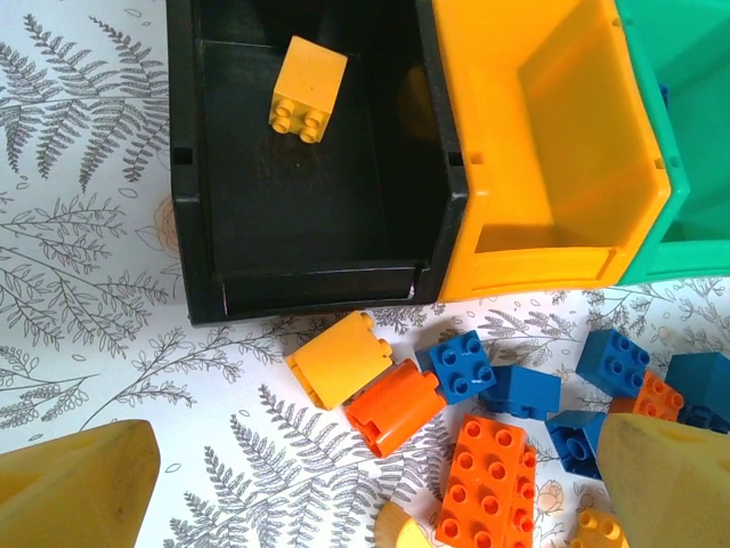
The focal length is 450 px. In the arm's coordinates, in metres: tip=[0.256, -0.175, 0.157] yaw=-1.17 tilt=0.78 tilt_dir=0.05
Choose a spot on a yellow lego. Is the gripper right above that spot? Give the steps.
Yellow lego: at (307, 88)
Spot straight below the gripper: (285, 416)
Offset right in the image ≈ 0.000 m
Offset up in the image ≈ 0.166 m
Image right, in the arm's axes = (cos(yaw), sin(yaw)) = (cos(-1.17), sin(-1.17)) = (0.390, -0.921)
Image up, in the arm's axes = (-sin(yaw), cos(yaw)) = (0.921, 0.390)
Move = offset right × image right + offset up × image up = 0.000 × (0.390, -0.921) + 0.166 × (0.921, 0.390) = (0.153, 0.065) m
Goal = tip + move = (0.256, -0.175) + (0.153, 0.065) = (0.409, -0.110) m
Length of the move = √(0.153² + 0.065²) = 0.166 m
Lined up (within 0.02 m)? 0.166 ≥ 0.02, so no
